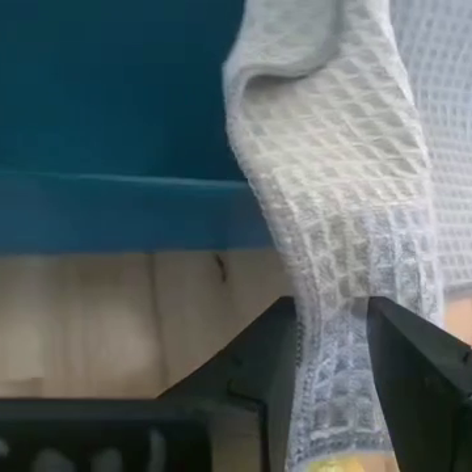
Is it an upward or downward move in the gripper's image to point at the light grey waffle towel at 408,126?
up
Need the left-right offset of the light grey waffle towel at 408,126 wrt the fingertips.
right by 2.1 cm
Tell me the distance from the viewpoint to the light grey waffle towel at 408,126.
11.7 cm
